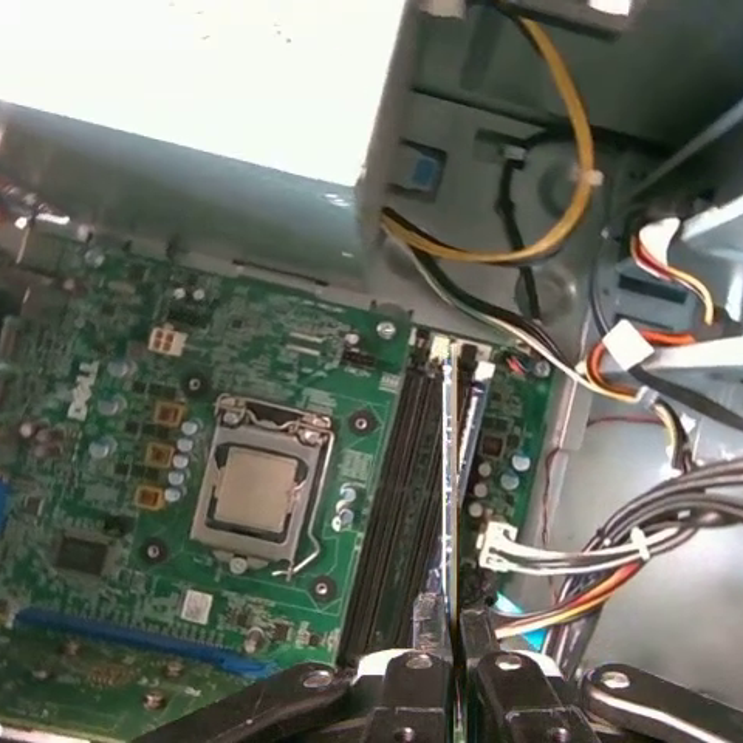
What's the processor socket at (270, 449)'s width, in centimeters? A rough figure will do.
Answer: 5 cm
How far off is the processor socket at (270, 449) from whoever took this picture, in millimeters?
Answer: 267 mm
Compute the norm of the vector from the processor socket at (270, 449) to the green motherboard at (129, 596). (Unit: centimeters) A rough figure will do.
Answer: 9 cm
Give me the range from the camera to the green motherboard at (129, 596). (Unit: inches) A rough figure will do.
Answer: 10 in
